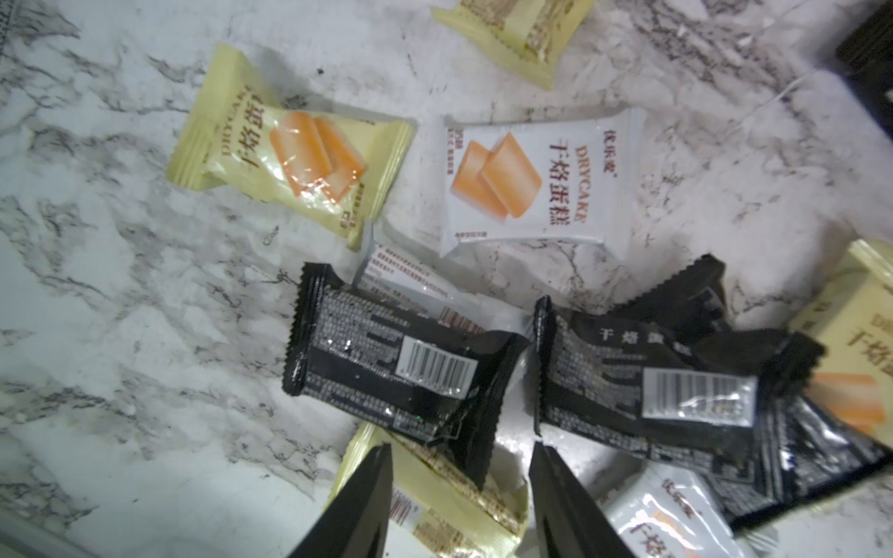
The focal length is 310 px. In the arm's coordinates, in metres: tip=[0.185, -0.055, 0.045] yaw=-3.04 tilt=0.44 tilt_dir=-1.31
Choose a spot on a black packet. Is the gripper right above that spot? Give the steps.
Black packet: at (396, 381)
Where the gripper would land: (460, 432)
Gap right in the picture ≈ -0.023 m
Gap up in the picture ≈ 0.017 m
Picture right, in the arm's axes = (cos(yaw), sin(yaw)) = (cos(-3.04), sin(-3.04)) = (-0.995, -0.101)
Picture up, in the arm's axes = (-sin(yaw), cos(yaw)) = (0.101, -0.995)
Move = gap right * picture right + gap up * picture up = -0.023 * (-0.995, -0.101) + 0.017 * (0.101, -0.995) = (0.025, -0.015) m
New position = tip + move = (0.185, -0.055) + (0.025, -0.015) = (0.210, -0.070) m
Distance to move = sqrt(0.025^2 + (-0.015)^2) = 0.029 m
Lined up (within 0.02 m)? 0.029 >= 0.02, so no
